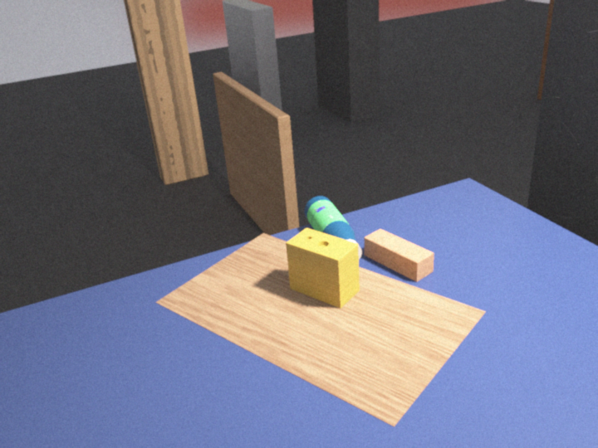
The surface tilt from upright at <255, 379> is 90°.
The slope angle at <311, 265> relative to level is 90°.
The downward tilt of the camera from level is 29°.
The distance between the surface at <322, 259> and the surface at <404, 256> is 11.8 centimetres.
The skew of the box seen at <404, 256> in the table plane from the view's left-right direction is 50°.
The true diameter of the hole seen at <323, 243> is 1.4 centimetres.
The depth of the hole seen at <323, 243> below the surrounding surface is 0.5 centimetres.
